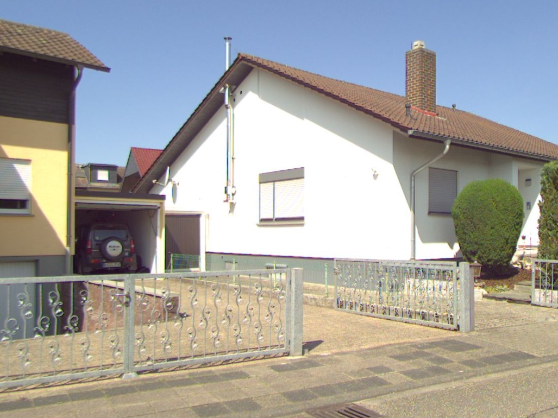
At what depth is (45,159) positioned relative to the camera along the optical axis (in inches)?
545

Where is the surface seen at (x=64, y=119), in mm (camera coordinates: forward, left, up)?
(14035, 5412, 2177)

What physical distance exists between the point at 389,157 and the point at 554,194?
13.3 feet

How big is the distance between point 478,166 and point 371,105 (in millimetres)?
4740

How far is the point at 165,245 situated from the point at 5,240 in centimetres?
718

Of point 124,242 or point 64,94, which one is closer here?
point 64,94

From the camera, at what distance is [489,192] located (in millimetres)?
12774

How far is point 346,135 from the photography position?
14.8m

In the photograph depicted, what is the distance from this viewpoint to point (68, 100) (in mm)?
14086

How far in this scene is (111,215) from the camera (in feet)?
57.8

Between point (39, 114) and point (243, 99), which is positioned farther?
point (243, 99)

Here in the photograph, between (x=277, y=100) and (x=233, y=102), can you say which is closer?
(x=277, y=100)

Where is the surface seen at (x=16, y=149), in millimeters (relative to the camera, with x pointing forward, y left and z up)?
(13509, 6364, 1379)

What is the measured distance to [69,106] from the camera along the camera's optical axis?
1413 centimetres

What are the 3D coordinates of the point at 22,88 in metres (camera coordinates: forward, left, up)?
(13.53, 6.20, 2.80)

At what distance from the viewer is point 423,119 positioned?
41.1 feet

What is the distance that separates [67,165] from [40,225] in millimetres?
1595

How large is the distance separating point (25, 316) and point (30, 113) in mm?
4848

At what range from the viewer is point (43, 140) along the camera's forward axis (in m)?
13.8

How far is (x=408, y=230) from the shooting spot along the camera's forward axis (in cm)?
1378

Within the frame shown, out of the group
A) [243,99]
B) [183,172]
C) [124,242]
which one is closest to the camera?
[124,242]

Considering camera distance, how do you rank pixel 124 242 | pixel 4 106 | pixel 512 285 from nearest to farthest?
pixel 512 285, pixel 4 106, pixel 124 242

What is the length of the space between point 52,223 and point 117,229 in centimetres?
270
